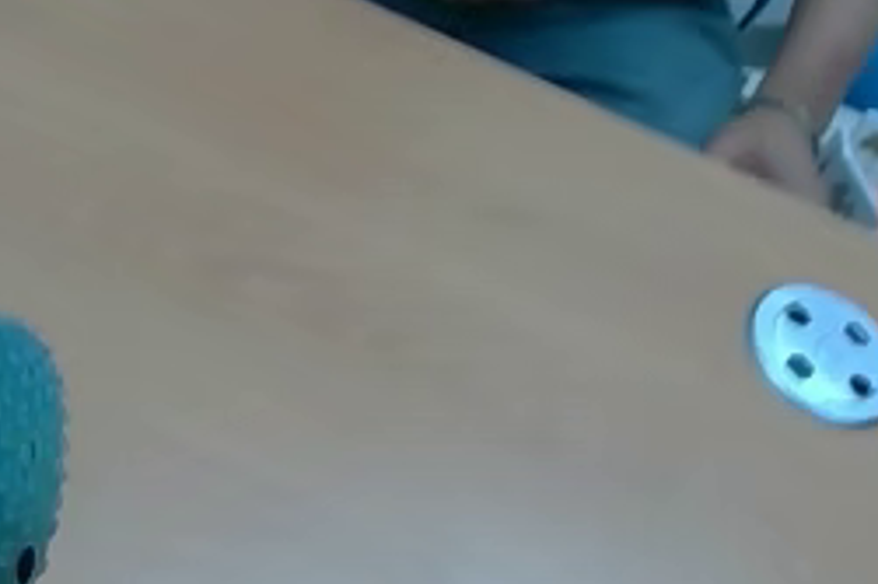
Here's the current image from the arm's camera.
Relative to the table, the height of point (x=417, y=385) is 0.000 meters.
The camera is 0.392 meters above the table.
